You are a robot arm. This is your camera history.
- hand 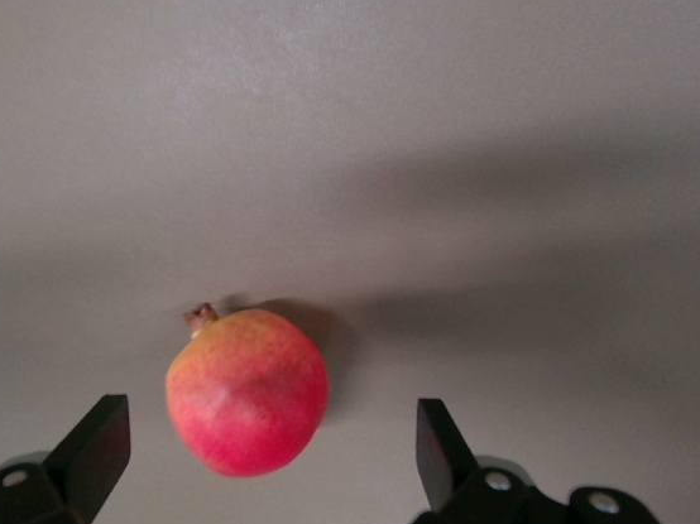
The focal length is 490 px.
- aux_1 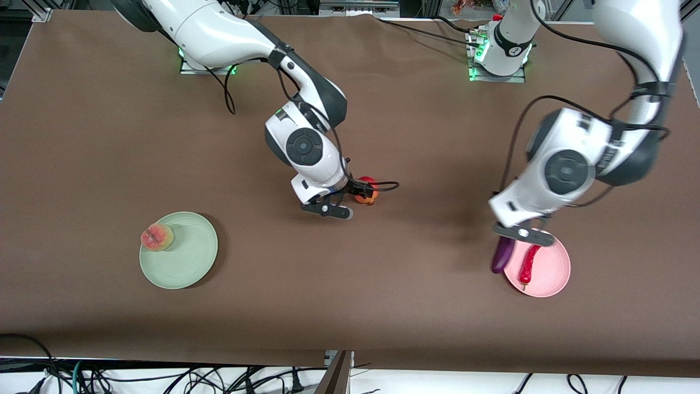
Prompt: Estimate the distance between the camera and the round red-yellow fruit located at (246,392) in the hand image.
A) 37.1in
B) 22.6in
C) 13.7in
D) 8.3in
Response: D

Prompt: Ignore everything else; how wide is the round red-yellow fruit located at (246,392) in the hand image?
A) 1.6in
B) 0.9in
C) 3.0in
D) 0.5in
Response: C

